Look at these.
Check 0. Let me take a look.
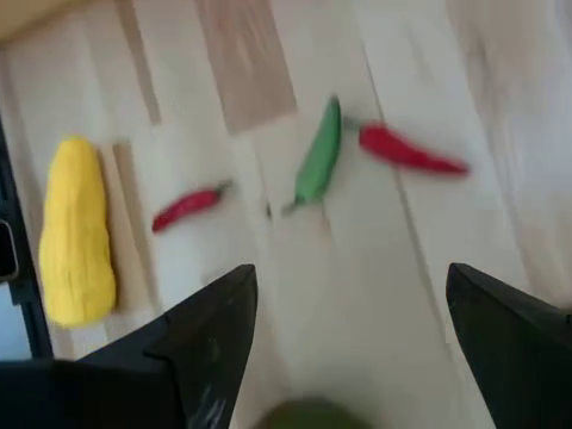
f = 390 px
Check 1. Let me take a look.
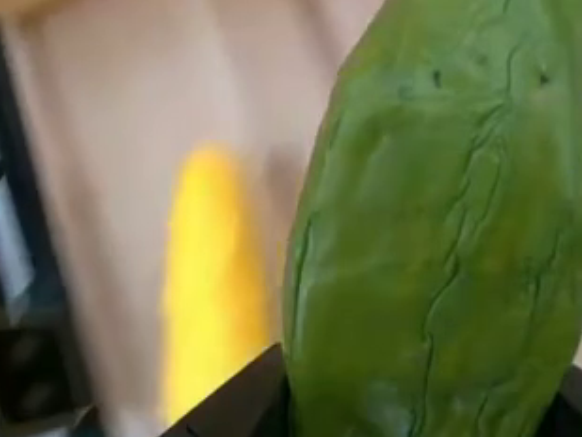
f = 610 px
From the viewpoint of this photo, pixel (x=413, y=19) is 7 cm away.
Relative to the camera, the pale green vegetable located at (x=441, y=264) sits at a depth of 7 cm.
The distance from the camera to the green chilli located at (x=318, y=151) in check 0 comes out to 20 cm.
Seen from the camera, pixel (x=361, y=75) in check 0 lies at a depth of 20 cm.
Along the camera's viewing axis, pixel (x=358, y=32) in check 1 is 22 cm out.
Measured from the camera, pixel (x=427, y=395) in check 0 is 19 cm away.
